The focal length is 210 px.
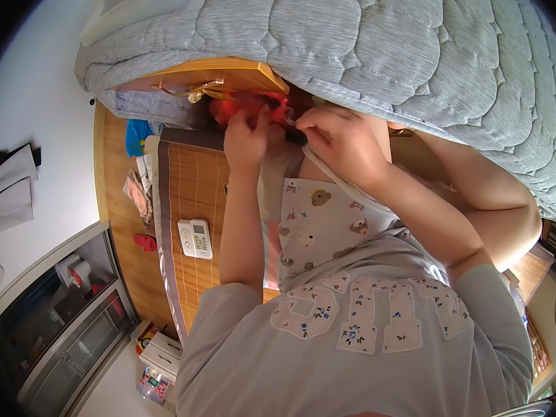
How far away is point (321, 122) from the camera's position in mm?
229

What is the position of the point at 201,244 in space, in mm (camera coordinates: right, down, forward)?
(-231, 107, 611)

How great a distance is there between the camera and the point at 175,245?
0.651 meters

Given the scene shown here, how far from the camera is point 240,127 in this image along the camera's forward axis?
351 mm

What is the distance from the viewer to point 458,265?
23.9 centimetres

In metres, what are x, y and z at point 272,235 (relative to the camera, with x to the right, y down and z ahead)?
(-0.012, 0.064, 0.501)

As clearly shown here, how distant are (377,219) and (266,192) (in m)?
0.238

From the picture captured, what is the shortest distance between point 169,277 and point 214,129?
0.569m

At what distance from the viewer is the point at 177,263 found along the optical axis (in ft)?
2.261

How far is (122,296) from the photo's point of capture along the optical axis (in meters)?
1.422

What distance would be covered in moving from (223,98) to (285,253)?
0.323 m

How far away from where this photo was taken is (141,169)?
99.1 cm

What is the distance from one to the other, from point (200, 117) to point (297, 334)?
0.542m

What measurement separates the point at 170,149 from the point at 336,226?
1.543 feet

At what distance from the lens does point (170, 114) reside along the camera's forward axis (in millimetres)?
417

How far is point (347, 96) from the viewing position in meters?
0.205

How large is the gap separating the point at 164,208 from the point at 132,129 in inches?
23.53

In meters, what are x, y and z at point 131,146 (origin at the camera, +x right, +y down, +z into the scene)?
(-0.772, -0.332, 0.892)
